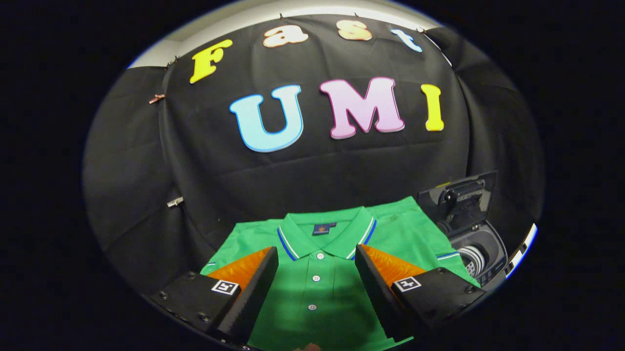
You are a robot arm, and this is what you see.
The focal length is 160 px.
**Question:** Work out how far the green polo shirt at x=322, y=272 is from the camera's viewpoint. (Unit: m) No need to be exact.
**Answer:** 0.17 metres

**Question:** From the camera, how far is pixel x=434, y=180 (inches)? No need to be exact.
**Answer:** 29 inches

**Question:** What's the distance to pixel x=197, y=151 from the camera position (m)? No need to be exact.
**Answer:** 0.62 metres

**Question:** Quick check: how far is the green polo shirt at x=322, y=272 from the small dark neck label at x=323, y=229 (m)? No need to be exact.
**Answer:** 0.09 metres

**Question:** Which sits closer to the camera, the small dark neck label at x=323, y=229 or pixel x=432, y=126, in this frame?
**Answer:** The small dark neck label at x=323, y=229

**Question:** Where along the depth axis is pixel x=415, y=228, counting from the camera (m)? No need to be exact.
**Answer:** 0.19 metres

